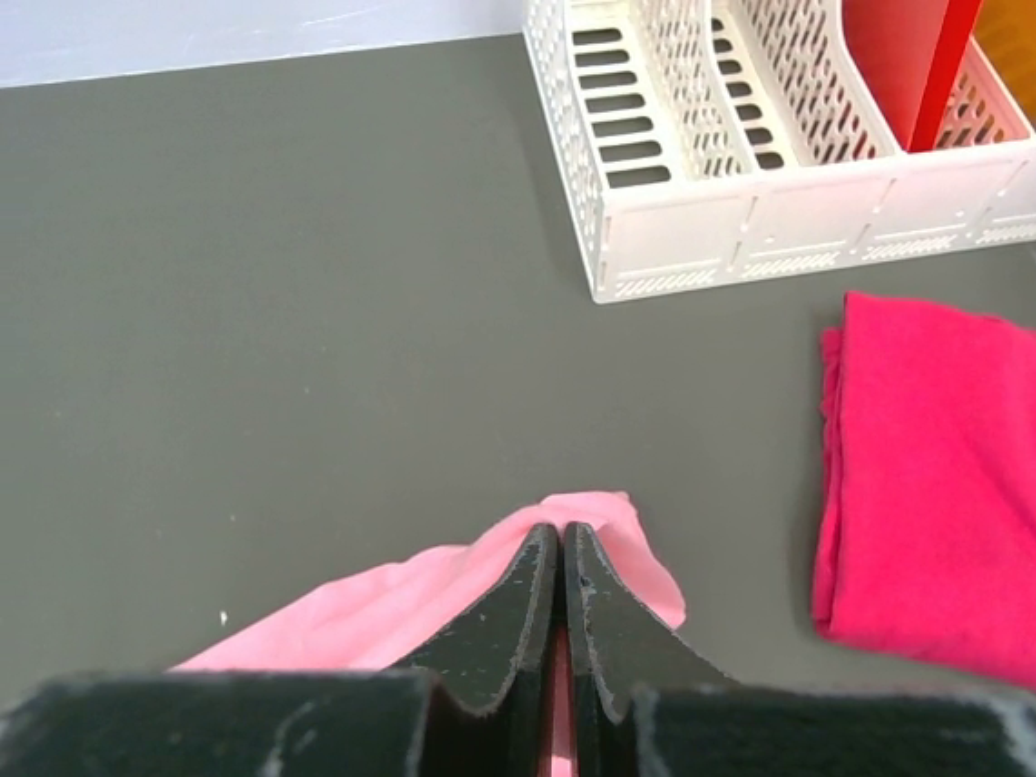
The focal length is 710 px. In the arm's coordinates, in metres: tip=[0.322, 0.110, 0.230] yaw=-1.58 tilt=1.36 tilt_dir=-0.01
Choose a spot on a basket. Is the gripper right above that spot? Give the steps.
Basket: at (728, 149)
Where the gripper would land: (561, 693)
Offset right in the image ≈ 0.091 m
Offset up in the image ≈ 0.281 m
Image right, in the arm's axes = (cos(yaw), sin(yaw)) = (cos(-1.58), sin(-1.58)) = (-0.009, -1.000)
Image up, in the arm's axes = (-sin(yaw), cos(yaw)) = (1.000, -0.009)
Move = offset right * image right + offset up * image up = 0.091 * (-0.009, -1.000) + 0.281 * (1.000, -0.009) = (0.280, -0.094) m
New position = tip + move = (0.322, 0.110) + (0.280, -0.094) = (0.602, 0.016) m
Length of the move = sqrt(0.280^2 + (-0.094)^2) = 0.295 m
Lined up (within 0.02 m)? 0.295 >= 0.02, so no
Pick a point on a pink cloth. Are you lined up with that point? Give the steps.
Pink cloth: at (989, 545)
Where the gripper would land: (561, 693)
Offset right in the image ≈ 0.205 m
Offset up in the image ≈ 0.063 m
Image right, in the arm's axes = (cos(yaw), sin(yaw)) = (cos(-1.58), sin(-1.58)) = (-0.009, -1.000)
Image up, in the arm's axes = (-sin(yaw), cos(yaw)) = (1.000, -0.009)
Move = offset right * image right + offset up * image up = 0.205 * (-0.009, -1.000) + 0.063 * (1.000, -0.009) = (0.061, -0.206) m
New position = tip + move = (0.322, 0.110) + (0.061, -0.206) = (0.383, -0.096) m
Length of the move = sqrt(0.061^2 + (-0.206)^2) = 0.215 m
Lined up (within 0.02 m)? 0.215 >= 0.02, so no
